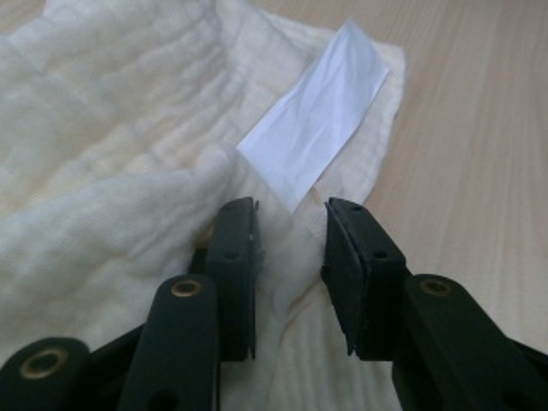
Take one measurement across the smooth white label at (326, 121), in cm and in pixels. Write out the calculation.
Physical size: about 2.9 cm
Endpoints: (292, 91), (347, 139)
Size in pixels = sqrt((347 - 292)^2 + (139 - 91)^2) = 73 px
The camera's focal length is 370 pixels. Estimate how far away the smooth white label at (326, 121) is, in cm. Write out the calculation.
Distance = focal length * physical size / size in pixels = 370 * 2.9 / 73 = 14.7 cm
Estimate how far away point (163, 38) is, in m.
0.116
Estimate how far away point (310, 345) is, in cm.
11.2
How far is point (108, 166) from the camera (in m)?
0.098
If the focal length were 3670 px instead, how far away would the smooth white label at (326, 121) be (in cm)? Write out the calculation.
Distance = focal length * physical size / size in pixels = 3670 * 2.9 / 73 = 145.8 cm
